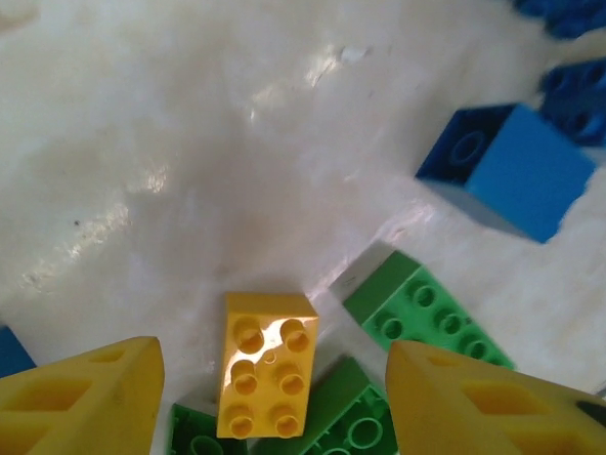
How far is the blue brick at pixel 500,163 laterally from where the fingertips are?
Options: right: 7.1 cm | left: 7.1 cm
right: 7.1 cm
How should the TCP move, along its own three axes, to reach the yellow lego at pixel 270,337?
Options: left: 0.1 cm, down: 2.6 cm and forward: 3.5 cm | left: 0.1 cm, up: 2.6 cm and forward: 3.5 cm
left: 0.1 cm, down: 2.6 cm and forward: 3.5 cm
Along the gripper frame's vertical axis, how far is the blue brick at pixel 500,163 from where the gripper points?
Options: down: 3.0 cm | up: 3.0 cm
up: 3.0 cm
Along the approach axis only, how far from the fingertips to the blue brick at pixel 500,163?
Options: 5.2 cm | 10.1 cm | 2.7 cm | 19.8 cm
5.2 cm
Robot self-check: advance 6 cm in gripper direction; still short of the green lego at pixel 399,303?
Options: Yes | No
No
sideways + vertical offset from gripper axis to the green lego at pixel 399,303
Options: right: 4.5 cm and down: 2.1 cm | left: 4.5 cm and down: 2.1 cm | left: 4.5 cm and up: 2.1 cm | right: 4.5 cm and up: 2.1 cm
right: 4.5 cm and down: 2.1 cm
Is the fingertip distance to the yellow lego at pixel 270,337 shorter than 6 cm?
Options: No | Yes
Yes
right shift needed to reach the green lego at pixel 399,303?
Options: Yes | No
Yes
